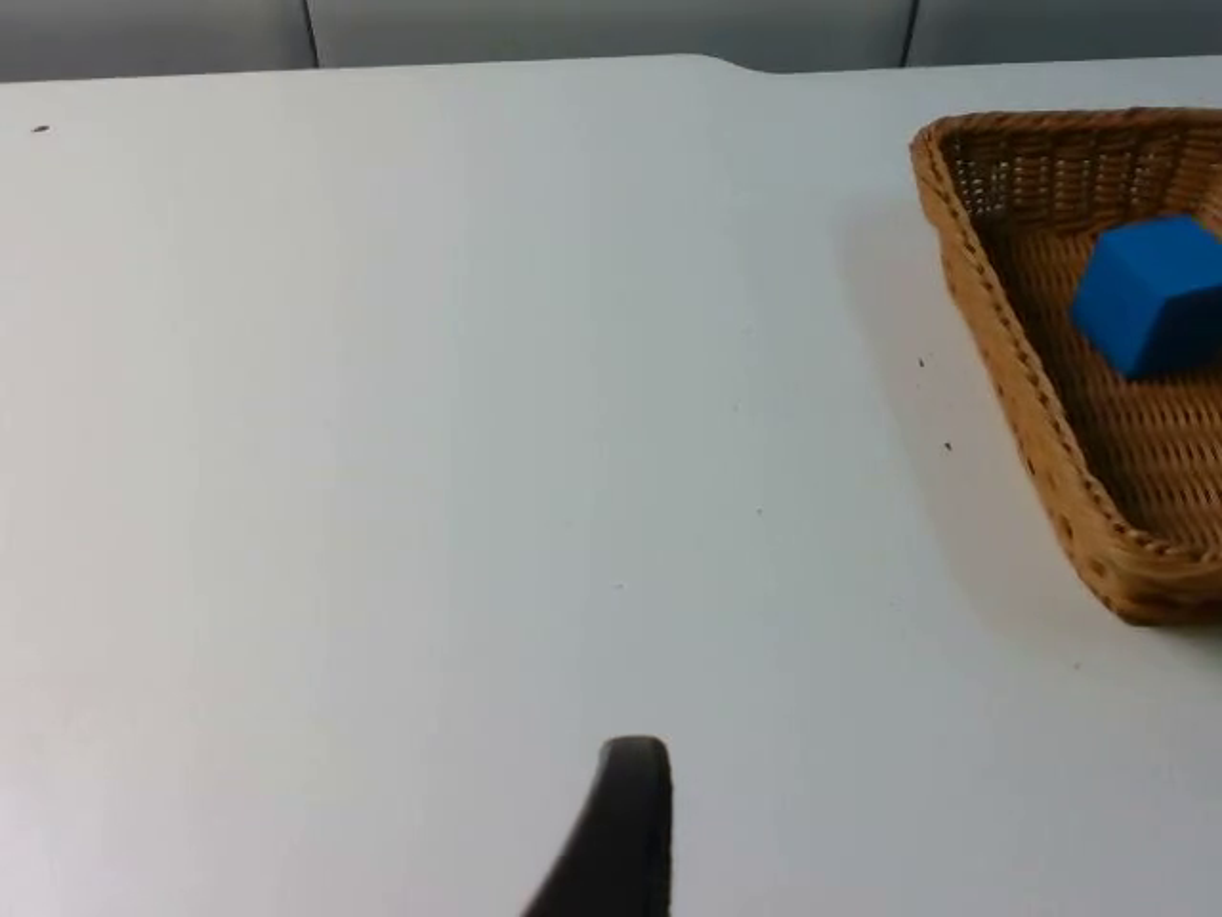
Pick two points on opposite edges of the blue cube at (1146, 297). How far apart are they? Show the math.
Physical span ≈ 7.0 cm
Endpoints: (1146, 222), (1146, 375)
Apparent span = 375 - 222 = 153 px
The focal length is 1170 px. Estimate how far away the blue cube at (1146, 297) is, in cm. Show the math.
Depth = focal length * physical span / apparent span = 1170 * 7.0 / 153 = 53.5 cm
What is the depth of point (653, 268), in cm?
61.9
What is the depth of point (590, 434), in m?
0.539
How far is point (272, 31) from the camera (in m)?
0.786
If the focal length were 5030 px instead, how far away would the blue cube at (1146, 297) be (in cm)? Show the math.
Depth = focal length * physical span / apparent span = 5030 * 7.0 / 153 = 230.1 cm
